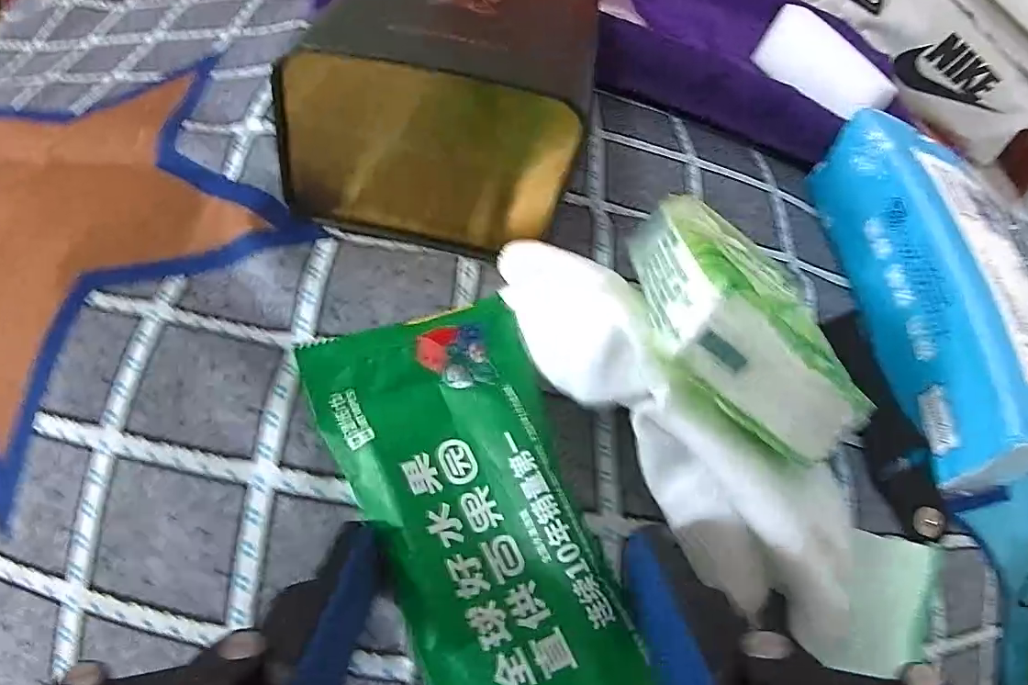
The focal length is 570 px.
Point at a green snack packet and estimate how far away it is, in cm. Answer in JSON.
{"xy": [539, 680], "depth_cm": 9.9}
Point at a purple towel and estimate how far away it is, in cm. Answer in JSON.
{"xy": [707, 14], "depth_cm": 30.3}
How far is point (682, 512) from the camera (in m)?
0.13
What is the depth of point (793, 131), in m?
0.22
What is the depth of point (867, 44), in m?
0.30
